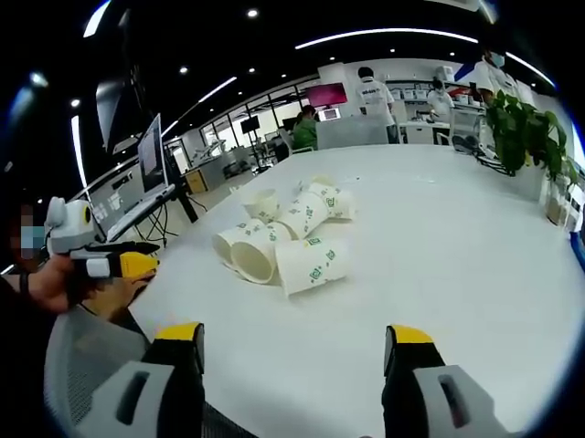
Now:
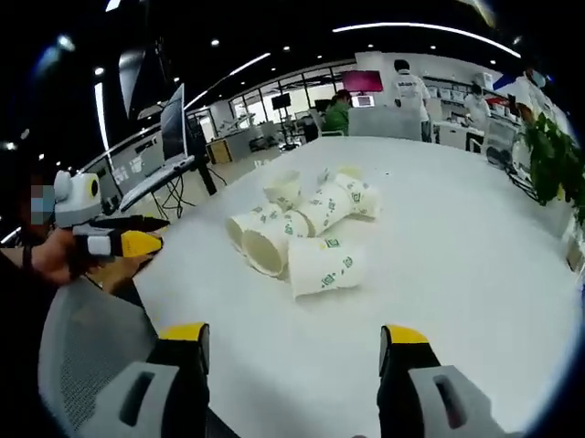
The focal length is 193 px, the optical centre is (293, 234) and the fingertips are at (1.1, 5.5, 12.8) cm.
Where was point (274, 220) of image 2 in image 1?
[258, 232]
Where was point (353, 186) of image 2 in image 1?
[326, 192]
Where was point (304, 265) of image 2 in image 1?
[292, 263]
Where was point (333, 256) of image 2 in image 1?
[316, 252]
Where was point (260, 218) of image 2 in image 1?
[244, 232]
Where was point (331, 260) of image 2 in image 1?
[315, 256]
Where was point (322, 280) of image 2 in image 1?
[310, 274]
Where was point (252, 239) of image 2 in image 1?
[241, 251]
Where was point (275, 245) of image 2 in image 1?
[263, 252]
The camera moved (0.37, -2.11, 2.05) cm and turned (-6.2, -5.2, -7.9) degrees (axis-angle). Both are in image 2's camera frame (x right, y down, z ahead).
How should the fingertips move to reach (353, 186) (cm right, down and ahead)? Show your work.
Same point in image 1: (326, 192)
Lens distortion: too large to triangulate
Estimated depth ≈ 31.3 cm
Right of the camera ≈ 10.3 cm
Down from the camera ≈ -8.3 cm
From the fingertips = (right, down, depth) − fingertips = (10.3, -8.3, 31.3) − (1.1, 5.5, 12.8) = (9.2, -13.8, 18.5) cm
If I closed now, would that point be between the fingertips? no
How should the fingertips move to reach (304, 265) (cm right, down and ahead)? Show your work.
Same point in image 1: (292, 263)
Lens distortion: small
Without the rotation = (292, 263) rotated by (6.2, 5.2, 7.9) degrees = (307, 243)
Parallax in y = 243 − 265 = -22 px
Pixels from centre = 243 − 234 = 9 px
Depth = (focal length × move down − pixels from centre × move ahead) ÷ parallax = (193 × (-2.11) − 9 × 2.05) ÷ (-22) = (-407.23 − 18.45) ÷ (-22) = -425.68 ÷ (-22) = 19.3 cm
Right of the camera = (x − centre x) × depth ÷ focal length = (304 − 293) × 19.3 ÷ 193 = 1.1 cm
Down from the camera = (y − centre y) × depth ÷ focal length = (265 − 234) × 19.3 ÷ 193 = 3.1 cm
From the fingertips = (right, down, depth) − fingertips = (1.1, 3.1, 19.3) − (1.1, 5.5, 12.8) = (0.0, -2.4, 6.5) cm
If I closed now, would that point be between the fingertips? no
